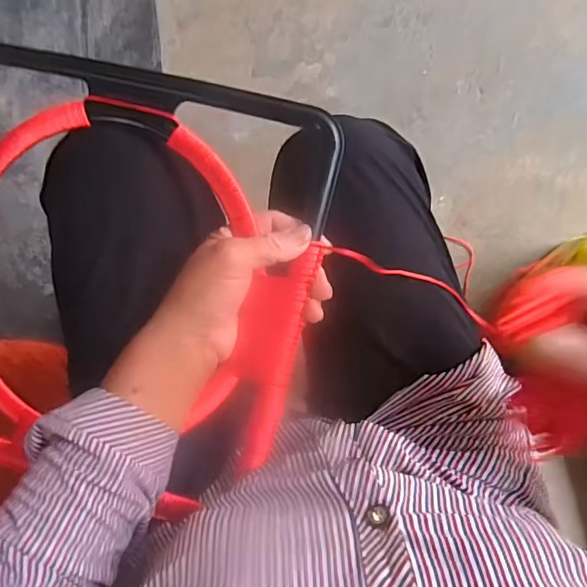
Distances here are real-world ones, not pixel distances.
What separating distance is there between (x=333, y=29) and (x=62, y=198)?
591 millimetres

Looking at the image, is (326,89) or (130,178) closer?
(130,178)

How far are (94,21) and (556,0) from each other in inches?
30.50

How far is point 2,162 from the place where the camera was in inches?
14.43

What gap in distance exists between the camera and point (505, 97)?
2.547ft

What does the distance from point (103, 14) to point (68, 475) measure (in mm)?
854

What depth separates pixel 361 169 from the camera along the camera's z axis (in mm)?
424

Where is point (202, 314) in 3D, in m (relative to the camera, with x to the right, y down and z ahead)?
(-0.062, 0.014, 0.312)

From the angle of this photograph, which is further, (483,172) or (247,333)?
(483,172)

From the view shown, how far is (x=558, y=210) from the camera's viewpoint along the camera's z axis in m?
0.76

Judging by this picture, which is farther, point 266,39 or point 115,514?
point 266,39

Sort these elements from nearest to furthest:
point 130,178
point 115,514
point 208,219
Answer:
1. point 115,514
2. point 130,178
3. point 208,219

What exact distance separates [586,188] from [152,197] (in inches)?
27.67

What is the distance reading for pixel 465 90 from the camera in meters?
0.79

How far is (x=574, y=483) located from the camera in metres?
0.76

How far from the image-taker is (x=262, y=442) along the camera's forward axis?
0.35m

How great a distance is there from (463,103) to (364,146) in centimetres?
45.7

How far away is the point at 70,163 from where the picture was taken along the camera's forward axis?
365 millimetres

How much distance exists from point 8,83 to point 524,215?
94.2 cm

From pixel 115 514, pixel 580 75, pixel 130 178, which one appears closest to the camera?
pixel 115 514

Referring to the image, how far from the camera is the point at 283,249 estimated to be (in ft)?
1.06

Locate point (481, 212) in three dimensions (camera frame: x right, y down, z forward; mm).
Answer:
(299, -128, 767)

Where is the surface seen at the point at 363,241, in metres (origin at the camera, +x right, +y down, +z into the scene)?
(0.062, -0.046, 0.427)
